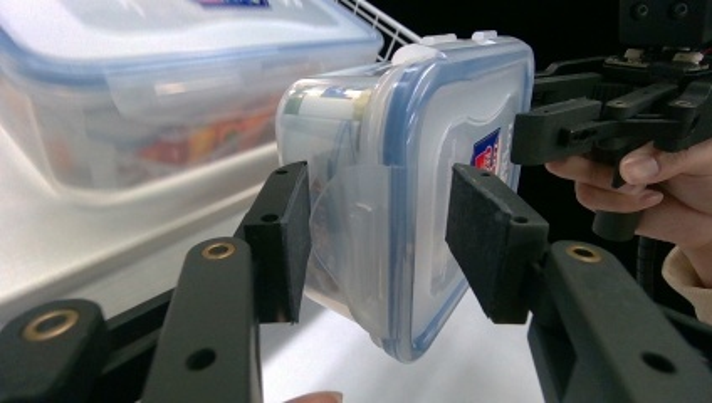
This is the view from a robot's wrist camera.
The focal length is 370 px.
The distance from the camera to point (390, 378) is 366 mm.
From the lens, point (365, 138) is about 101 mm away.
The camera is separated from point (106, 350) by 61 mm.
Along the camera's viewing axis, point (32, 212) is 142 mm out.
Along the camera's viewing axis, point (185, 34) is 144 mm out.
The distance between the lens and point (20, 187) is 148 mm.
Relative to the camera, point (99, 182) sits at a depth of 148 mm.
